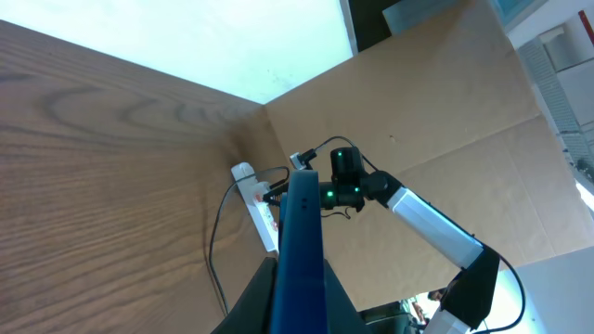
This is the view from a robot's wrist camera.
Query: Does the cardboard wall at [419, 93] fall at a range of less than 200 cm from the camera?
[A] Yes
[B] No
Result: [A] Yes
Query: camera to the spot at [32, 246] distance pls
[A] 27.0 cm
[B] 43.9 cm
Result: [A] 27.0 cm
Query: How much farther away does the spot at [531, 69] sit than the spot at [190, 103]?
[A] 500.3 cm
[B] 1018.5 cm
[C] 245.8 cm
Result: [C] 245.8 cm
Query: distance from camera to the spot at [118, 283]?
[A] 47.7 cm
[B] 33.0 cm
Result: [B] 33.0 cm
Query: How much farther off is the spot at [559, 139] than the spot at [16, 291]?
[A] 278.5 cm
[B] 33.1 cm
[C] 137.0 cm
[D] 67.4 cm
Result: [A] 278.5 cm
Query: What's the camera's distance to the spot at [56, 246]?
[A] 55.5 cm
[B] 14.9 cm
[C] 28.7 cm
[D] 7.7 cm
Result: [C] 28.7 cm
